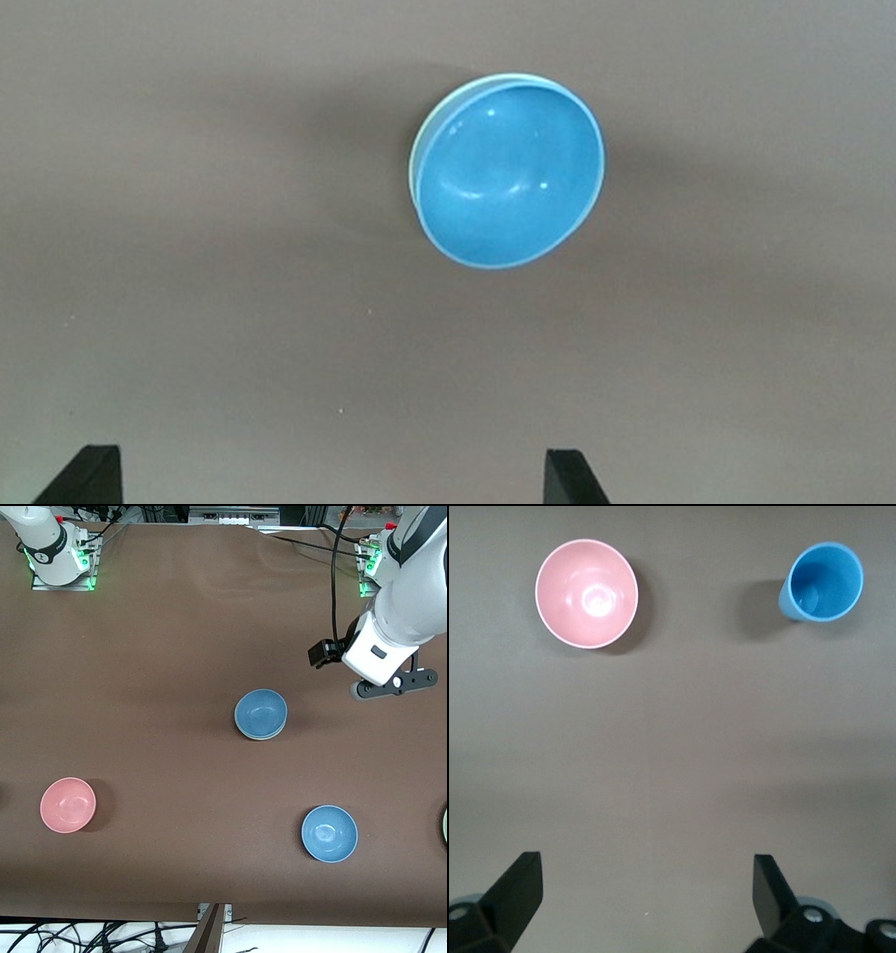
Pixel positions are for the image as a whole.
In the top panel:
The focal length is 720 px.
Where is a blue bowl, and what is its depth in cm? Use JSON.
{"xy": [509, 171], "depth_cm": 53.6}
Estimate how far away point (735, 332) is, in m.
0.61
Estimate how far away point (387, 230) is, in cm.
56.3
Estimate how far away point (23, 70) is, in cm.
50.4
